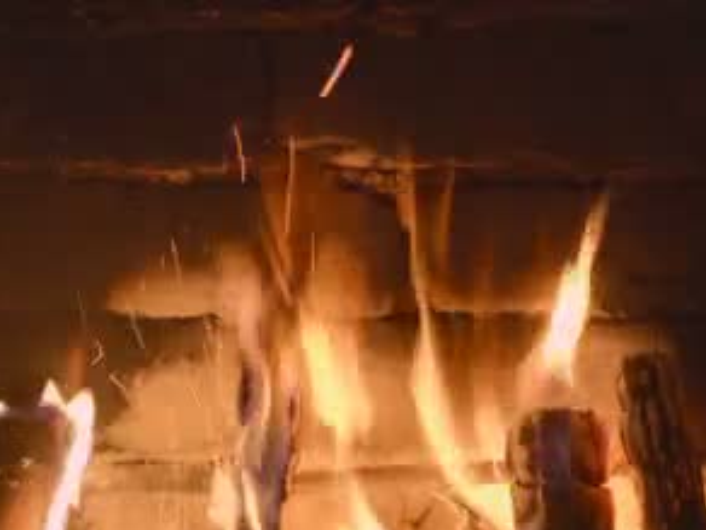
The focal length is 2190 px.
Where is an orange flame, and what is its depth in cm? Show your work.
Location: (571, 301)
Edge pixels: (550, 378), (603, 197)
Size in pixels = √((603 - 550)² + (378 - 197)²) = 189 px
Physical size ≈ 8.8 cm
Distance from the camera = focal length · physical size / size in pixels = 2190 · 8.8 / 189 = 102.0 cm
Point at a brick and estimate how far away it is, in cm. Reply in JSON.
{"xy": [528, 95], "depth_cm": 100.0}
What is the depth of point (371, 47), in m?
0.997
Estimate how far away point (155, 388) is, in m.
1.034
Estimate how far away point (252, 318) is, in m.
1.003
